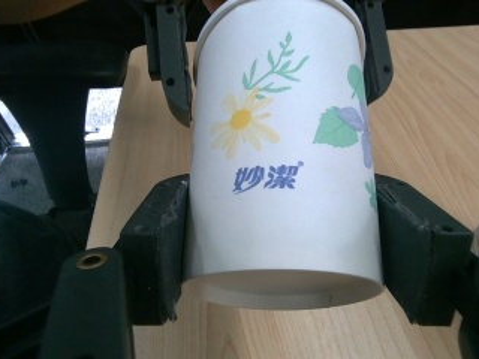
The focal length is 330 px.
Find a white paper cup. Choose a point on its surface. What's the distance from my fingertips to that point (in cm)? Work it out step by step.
Where the fingertips would meet: pixel (275, 198), depth ≈ 11.2 cm
White paper cup: pixel (283, 241), depth ≈ 6.4 cm
Forward = object depth − fingertip depth = 6.4 − 11.2 = -4.8 cm
Right of the fingertips ≈ -0.2 cm
Down from the fingertips ≈ 0.6 cm
Straight-line distance = √(forward² + right² + down²) = √((-4.8)² + (-0.2)² + 0.6²) = 4.8 cm
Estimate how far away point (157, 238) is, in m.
0.062
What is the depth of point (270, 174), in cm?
6.8
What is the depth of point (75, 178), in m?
0.506
